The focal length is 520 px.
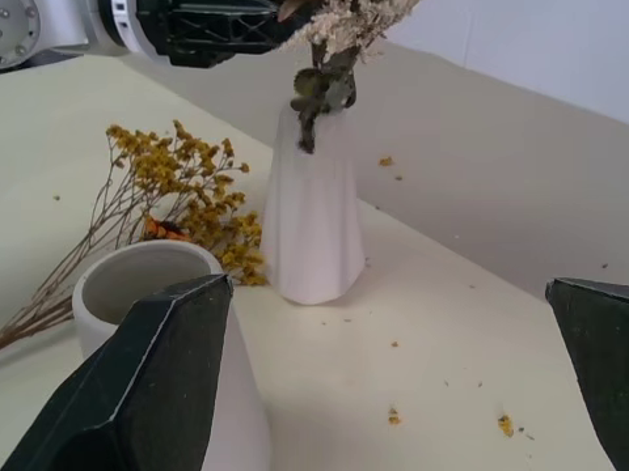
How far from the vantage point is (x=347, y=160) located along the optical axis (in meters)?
0.339

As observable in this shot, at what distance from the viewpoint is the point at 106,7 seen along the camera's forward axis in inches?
12.08

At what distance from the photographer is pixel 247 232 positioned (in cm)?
40.8

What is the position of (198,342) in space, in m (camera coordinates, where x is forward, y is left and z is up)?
(0.087, 0.019, -0.017)

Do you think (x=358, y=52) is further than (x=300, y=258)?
No

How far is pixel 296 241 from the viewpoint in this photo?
0.357 metres

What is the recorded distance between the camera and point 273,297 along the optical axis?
0.395 metres

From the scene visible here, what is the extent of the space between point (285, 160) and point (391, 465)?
0.626 feet

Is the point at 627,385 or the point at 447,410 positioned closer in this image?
the point at 627,385

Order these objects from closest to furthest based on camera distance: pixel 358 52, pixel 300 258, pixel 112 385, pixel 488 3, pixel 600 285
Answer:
pixel 112 385 < pixel 600 285 < pixel 358 52 < pixel 300 258 < pixel 488 3

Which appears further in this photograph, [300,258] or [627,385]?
[300,258]

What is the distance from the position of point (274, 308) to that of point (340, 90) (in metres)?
0.171

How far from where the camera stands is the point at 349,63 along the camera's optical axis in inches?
10.76

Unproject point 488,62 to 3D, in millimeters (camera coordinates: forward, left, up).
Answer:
(787, -266, 266)

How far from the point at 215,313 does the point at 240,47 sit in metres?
0.221

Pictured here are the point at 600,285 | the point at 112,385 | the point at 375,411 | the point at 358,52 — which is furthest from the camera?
the point at 375,411

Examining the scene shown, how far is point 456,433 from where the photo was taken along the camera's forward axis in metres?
0.301

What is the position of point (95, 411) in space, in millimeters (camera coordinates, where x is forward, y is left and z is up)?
(62, 25, -20)

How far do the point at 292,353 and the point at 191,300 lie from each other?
0.902ft

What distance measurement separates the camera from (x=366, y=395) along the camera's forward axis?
1.061 ft

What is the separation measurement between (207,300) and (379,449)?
0.234 meters

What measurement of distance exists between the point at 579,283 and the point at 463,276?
33.1cm

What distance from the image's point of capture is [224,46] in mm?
288
